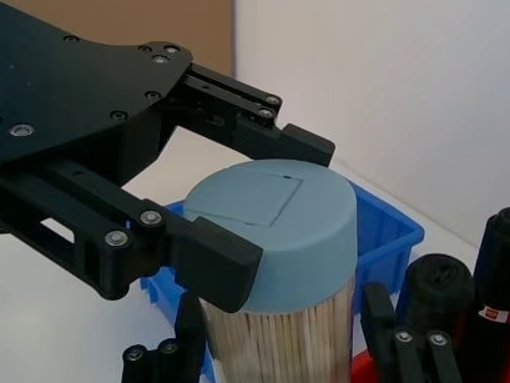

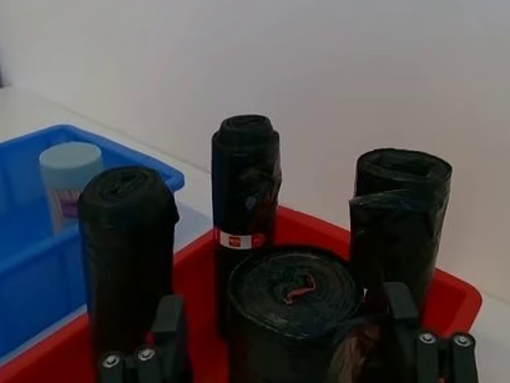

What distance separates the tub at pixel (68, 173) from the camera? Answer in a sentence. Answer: The depth of the tub at pixel (68, 173) is 15.8 inches.
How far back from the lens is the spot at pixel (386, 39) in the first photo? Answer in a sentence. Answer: Seen from the camera, the spot at pixel (386, 39) in the first photo lies at a depth of 22.6 inches.
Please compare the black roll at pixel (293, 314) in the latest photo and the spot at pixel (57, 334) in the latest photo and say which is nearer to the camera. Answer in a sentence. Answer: Of the black roll at pixel (293, 314) in the latest photo and the spot at pixel (57, 334) in the latest photo, the camera is closer to the black roll at pixel (293, 314) in the latest photo.
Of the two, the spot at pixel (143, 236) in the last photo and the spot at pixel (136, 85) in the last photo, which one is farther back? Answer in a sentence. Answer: Looking at the spot at pixel (143, 236) in the last photo and the spot at pixel (136, 85) in the last photo, the one further back is the spot at pixel (136, 85) in the last photo.
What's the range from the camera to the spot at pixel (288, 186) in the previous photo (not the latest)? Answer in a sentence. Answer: The range from the camera to the spot at pixel (288, 186) in the previous photo (not the latest) is 5.2 inches.
